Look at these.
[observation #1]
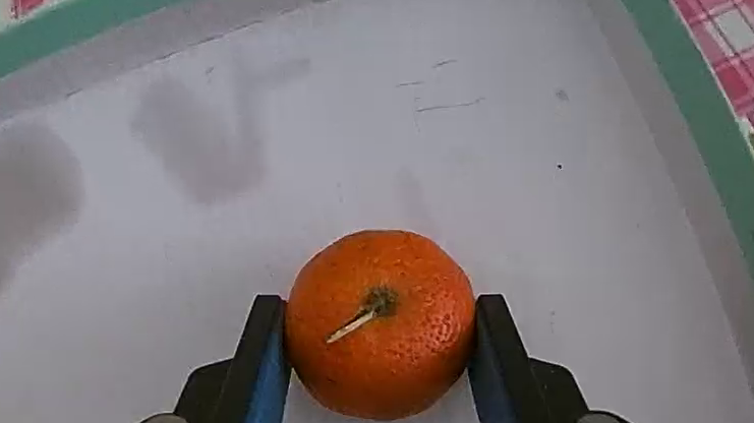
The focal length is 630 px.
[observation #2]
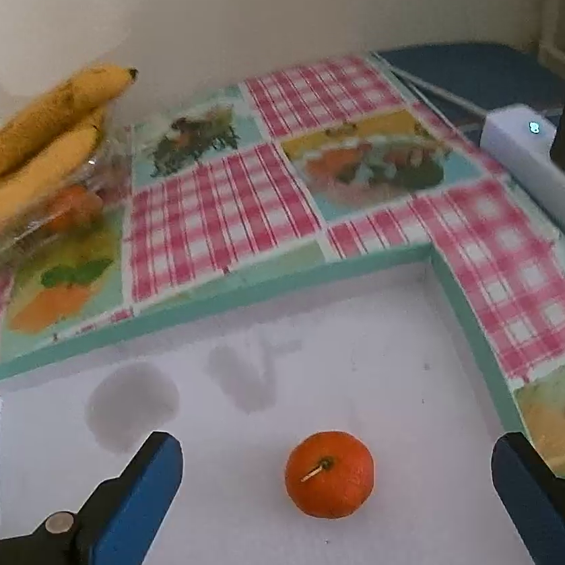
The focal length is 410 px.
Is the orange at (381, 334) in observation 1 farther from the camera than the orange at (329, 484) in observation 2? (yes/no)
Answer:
no
